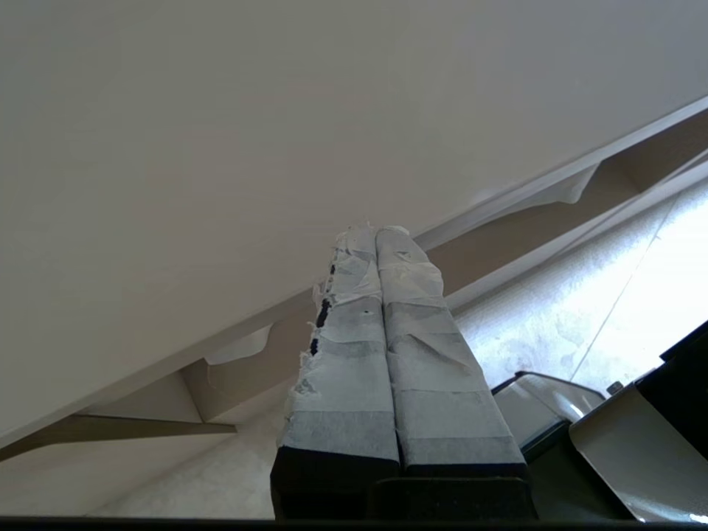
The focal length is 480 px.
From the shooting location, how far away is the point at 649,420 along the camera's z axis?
11.12 inches

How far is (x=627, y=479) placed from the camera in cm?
26.3

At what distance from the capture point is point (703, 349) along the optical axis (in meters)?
0.289

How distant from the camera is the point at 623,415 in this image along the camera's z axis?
28.2 centimetres

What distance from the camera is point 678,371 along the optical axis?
0.293 m

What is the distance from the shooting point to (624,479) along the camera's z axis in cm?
26.4
